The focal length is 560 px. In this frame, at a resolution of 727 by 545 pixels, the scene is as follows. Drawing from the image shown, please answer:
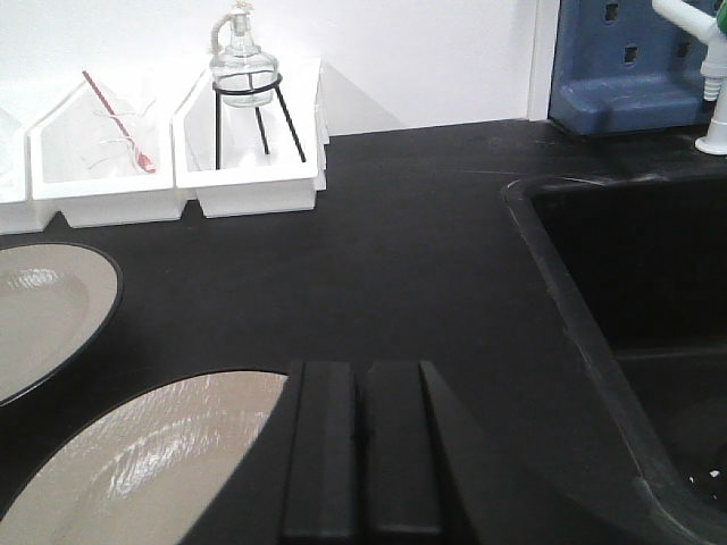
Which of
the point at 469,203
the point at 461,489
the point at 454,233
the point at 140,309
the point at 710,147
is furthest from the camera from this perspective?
the point at 710,147

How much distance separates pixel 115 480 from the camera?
341 mm

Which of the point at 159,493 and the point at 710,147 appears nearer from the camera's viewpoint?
the point at 159,493

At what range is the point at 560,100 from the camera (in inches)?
29.69

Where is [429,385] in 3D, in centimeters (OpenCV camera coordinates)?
(1.3, 2.5, 10.7)

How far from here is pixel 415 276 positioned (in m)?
0.534

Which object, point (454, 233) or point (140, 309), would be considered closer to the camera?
point (140, 309)

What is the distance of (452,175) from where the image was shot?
0.690 m

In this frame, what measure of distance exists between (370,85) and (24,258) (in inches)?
18.83

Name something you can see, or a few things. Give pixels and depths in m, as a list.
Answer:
- sink basin (636,295): 0.726 m

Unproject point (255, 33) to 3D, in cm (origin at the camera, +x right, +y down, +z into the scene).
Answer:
(-14.1, -29.3, 74.3)

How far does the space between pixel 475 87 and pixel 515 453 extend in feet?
1.827

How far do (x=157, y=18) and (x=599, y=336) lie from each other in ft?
2.120

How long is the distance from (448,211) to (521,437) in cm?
29.8

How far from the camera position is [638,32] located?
72.4 centimetres

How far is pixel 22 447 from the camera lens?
41.4 centimetres

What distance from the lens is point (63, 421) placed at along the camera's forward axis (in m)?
0.431

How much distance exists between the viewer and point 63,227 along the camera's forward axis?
0.663 m
